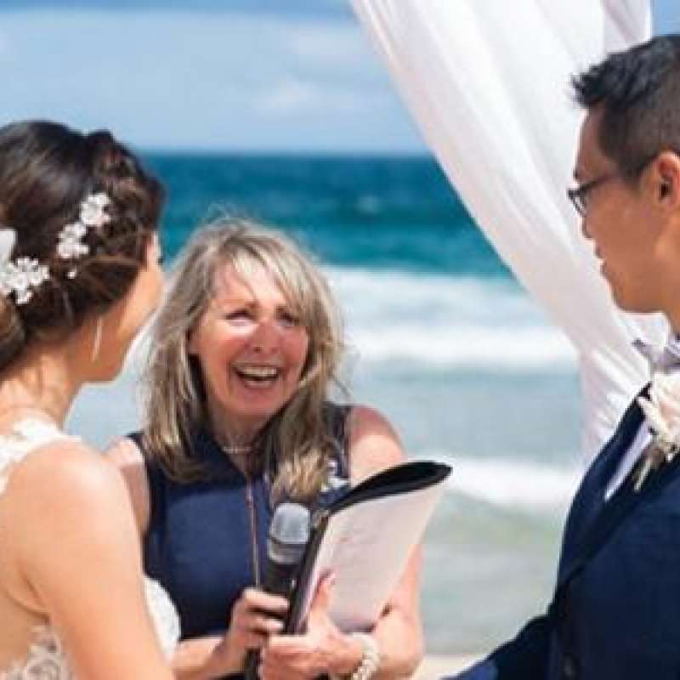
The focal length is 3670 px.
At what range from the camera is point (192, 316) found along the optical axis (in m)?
6.23

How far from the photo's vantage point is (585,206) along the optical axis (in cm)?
434

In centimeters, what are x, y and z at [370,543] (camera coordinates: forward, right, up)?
(533, 4, -30)

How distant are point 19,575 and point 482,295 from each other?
1400 inches

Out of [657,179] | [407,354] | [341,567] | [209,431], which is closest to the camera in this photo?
[657,179]

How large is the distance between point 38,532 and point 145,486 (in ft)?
6.42

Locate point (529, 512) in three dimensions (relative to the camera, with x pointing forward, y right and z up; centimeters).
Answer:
(1994, 103, -94)

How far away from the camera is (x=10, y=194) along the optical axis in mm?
4487

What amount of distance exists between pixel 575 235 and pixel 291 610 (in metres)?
1.46

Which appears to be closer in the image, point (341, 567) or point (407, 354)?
point (341, 567)

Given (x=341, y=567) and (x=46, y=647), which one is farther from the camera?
(x=341, y=567)

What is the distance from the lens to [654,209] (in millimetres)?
4161

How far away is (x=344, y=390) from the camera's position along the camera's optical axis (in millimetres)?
6505

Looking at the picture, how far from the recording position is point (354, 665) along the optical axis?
18.4 ft

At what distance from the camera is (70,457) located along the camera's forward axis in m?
4.27

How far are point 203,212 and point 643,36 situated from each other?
849 mm

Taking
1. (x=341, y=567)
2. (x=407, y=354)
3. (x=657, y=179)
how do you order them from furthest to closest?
1. (x=407, y=354)
2. (x=341, y=567)
3. (x=657, y=179)

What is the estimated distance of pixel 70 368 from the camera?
14.9 feet

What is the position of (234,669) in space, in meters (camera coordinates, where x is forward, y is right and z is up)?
(5.75, -0.17, -0.52)

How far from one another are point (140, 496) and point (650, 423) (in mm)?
2044

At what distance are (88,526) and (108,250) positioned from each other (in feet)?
1.62

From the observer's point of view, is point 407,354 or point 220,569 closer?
point 220,569

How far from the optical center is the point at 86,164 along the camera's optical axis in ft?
15.1
